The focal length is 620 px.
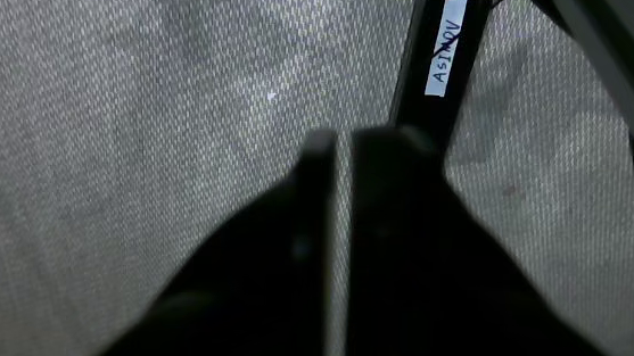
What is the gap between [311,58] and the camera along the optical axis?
625 mm

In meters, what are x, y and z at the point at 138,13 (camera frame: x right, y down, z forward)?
(-0.172, -0.160, 0.633)

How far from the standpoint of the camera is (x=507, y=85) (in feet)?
1.93

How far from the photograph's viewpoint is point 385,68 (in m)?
0.62

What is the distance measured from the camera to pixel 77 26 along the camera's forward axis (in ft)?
2.14

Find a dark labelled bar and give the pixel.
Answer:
(446, 44)

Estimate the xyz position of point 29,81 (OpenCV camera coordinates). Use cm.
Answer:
(-30.5, -10.1, 69.7)

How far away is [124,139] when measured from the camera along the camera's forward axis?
0.72 m

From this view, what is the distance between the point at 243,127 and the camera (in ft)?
2.24

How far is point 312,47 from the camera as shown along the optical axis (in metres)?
0.62

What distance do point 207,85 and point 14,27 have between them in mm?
200

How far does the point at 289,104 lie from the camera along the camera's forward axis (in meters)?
0.66
